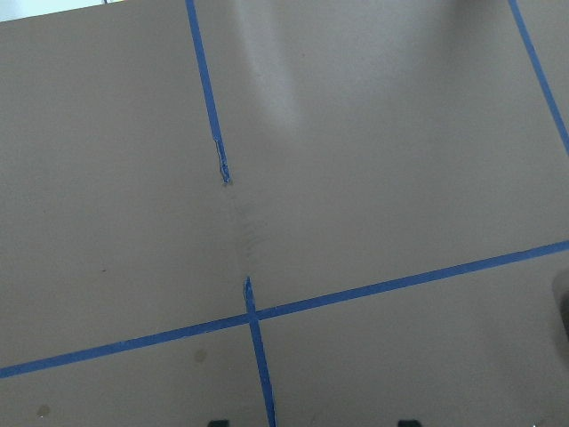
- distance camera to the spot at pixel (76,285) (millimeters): 434
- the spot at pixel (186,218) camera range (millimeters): 453
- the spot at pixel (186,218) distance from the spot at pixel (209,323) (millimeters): 115
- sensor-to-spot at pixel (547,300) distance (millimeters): 445
